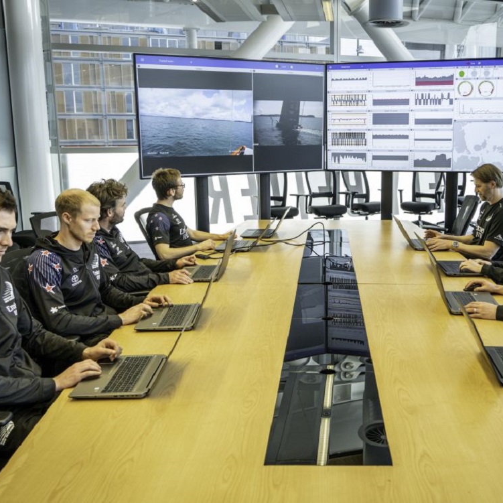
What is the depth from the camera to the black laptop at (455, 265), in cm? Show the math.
Edges: (424, 245), (492, 247)
True span across the view ≈ 36.5 cm
Span in the image = √((492 − 424)² + (247 − 245)²) = 68 px
Focal length ≈ 620 px
Distance from the camera = focal length × true span / span in the image = 620 × 36.5 / 68 = 332.8 cm
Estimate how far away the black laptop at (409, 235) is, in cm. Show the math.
Edges: (396, 216), (419, 250)
True span across the view ≈ 26.8 cm
Span in the image = √((419 − 396)² + (250 − 216)²) = 41 px
Distance from the camera = focal length × true span / span in the image = 620 × 26.8 / 41 = 405.3 cm
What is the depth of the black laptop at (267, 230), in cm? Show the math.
Edges: (241, 237), (291, 207)
True span across the view ≈ 42.1 cm
Span in the image = √((291 − 241)² + (237 − 207)²) = 58 px
Distance from the camera = focal length × true span / span in the image = 620 × 42.1 / 58 = 450.0 cm
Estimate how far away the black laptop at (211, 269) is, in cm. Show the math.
Edges: (186, 270), (234, 236)
True span across the view ≈ 31.2 cm
Span in the image = √((234 − 186)² + (270 − 236)²) = 59 px
Distance from the camera = focal length × true span / span in the image = 620 × 31.2 / 59 = 327.9 cm
